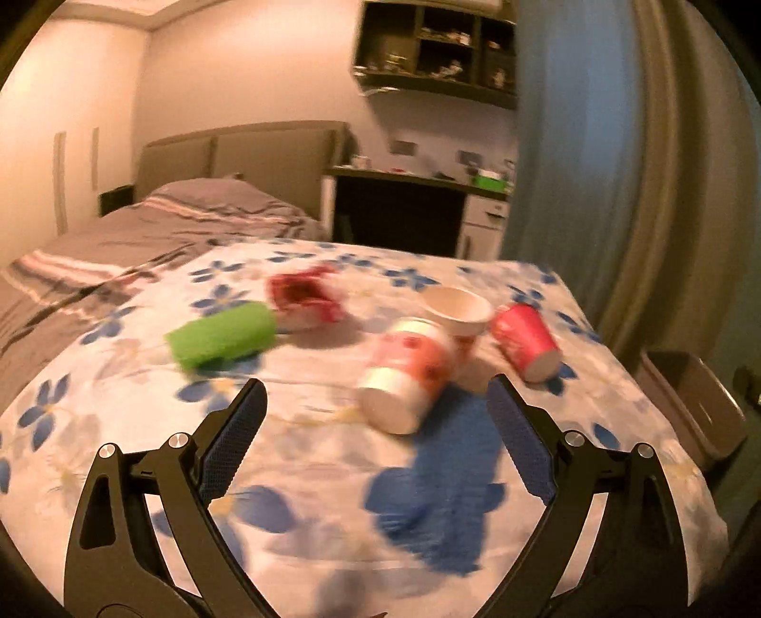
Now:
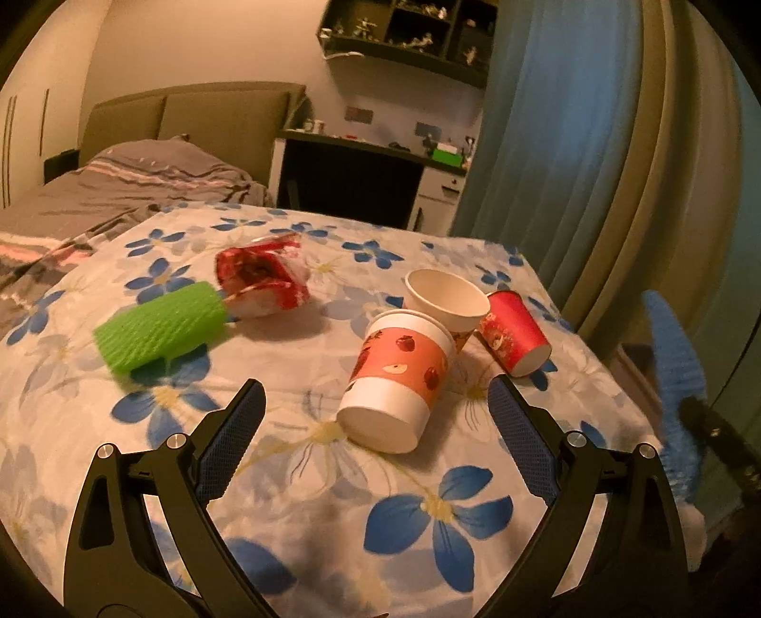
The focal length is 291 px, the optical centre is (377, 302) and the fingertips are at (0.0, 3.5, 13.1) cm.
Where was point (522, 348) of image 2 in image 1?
[532, 353]
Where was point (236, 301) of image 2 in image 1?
[284, 317]
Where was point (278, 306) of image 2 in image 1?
[319, 321]
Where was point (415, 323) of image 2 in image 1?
[420, 328]
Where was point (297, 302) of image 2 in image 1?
[335, 318]
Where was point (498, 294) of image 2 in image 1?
[516, 307]
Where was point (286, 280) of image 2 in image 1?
[325, 300]
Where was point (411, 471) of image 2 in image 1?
[415, 450]
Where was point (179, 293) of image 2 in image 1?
[236, 311]
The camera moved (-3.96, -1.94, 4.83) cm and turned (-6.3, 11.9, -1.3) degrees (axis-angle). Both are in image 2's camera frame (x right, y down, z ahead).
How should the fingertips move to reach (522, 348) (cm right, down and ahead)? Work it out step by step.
In image 1: (532, 353)
Lens distortion: significant, but it mostly cancels in the depth
Corrected for the turn = (532, 353) rotated by (6.3, -11.9, 1.3) degrees = (459, 320)
Shift in x = 459 − 522 = -63 px
Pixels from centre = 459 − 377 = 82 px
Depth = (focal length × move right − pixels from centre × move ahead) ÷ shift = (291 × (-3.96) − 82 × 4.83) ÷ (-63) = (-1152.36 − 396.06) ÷ (-63) = -1548.42 ÷ (-63) = 24.6 cm
Right of the camera ≈ 13.6 cm
Down from the camera ≈ 4.3 cm
From the fingertips = (right, down, depth) − fingertips = (13.6, 4.3, 24.6) − (0.0, 3.5, 13.1) = (13.6, 0.8, 11.5) cm
If I closed now, would that point be between the fingertips? no
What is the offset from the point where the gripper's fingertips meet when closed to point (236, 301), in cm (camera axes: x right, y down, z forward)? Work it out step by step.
In image 1: (284, 317)
Lens distortion: too large to triangulate
Depth ≈ 23.1 cm
Right of the camera ≈ -12.3 cm
Down from the camera ≈ -0.1 cm
From the fingertips = (right, down, depth) − fingertips = (-12.3, -0.1, 23.1) − (0.0, 3.5, 13.1) = (-12.3, -3.6, 10.0) cm
If I closed now, would that point be between the fingertips? no
